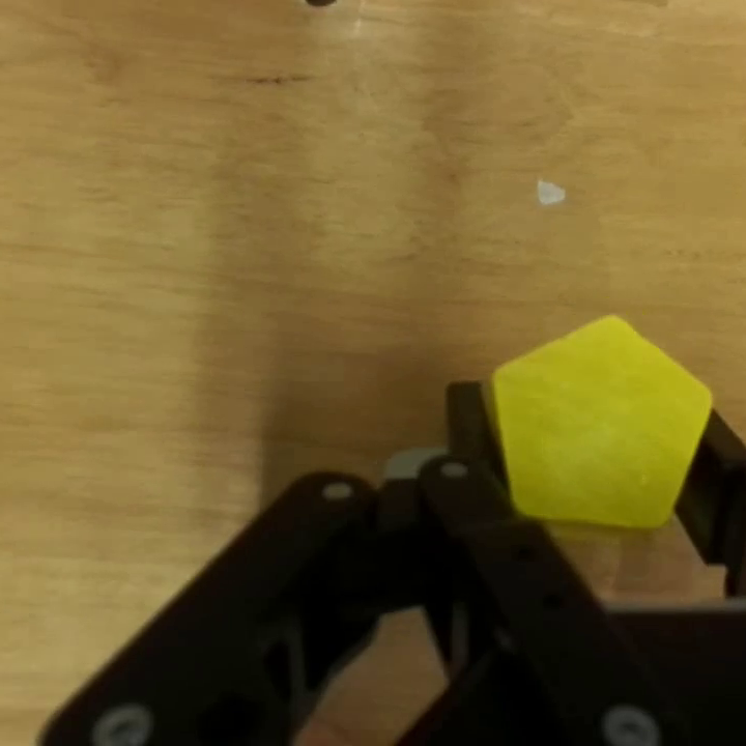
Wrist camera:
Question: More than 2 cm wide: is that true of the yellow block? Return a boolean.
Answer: true

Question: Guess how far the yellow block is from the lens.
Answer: 14.2 cm or so.

